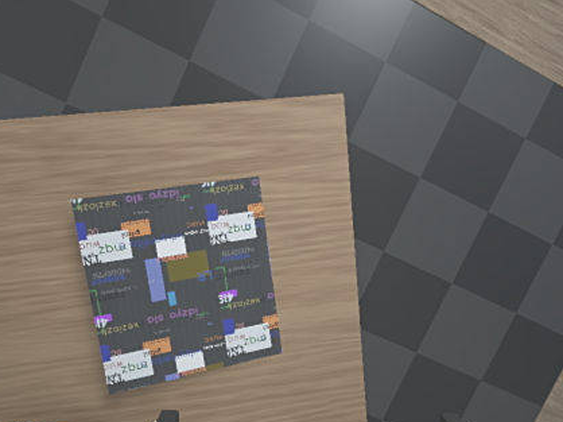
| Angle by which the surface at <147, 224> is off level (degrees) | 9 |
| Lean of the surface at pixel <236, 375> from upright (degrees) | 90 |
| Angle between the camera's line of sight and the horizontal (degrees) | 83 |
